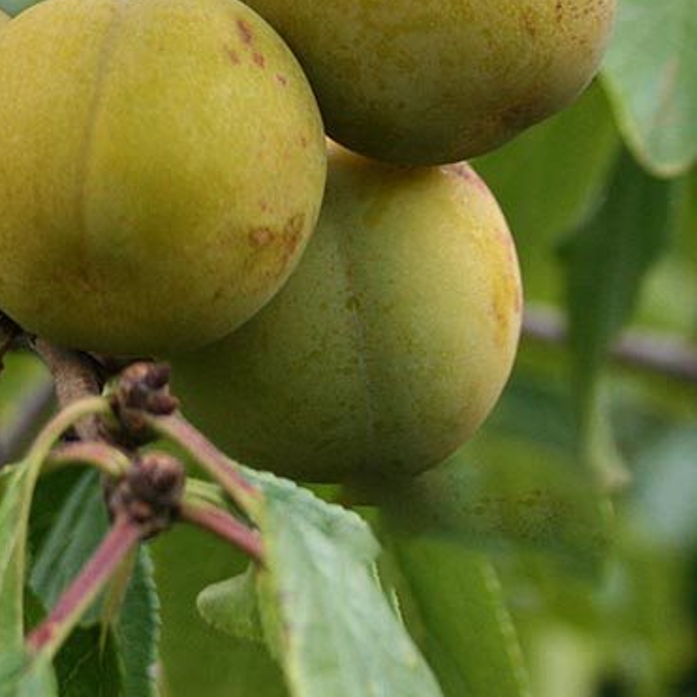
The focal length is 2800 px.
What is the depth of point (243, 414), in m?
0.29
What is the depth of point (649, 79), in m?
0.40
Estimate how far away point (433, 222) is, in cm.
29.5
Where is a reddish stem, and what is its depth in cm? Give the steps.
Location: (207, 459)
Opposite edges: (151, 416), (254, 502)
Apparent span = sqrt((254 - 151)^2 + (502 - 416)^2) = 134 px
True span: about 1.3 cm
Depth = focal length * true span / apparent span = 2800 * 1.3 / 134 = 27.2 cm
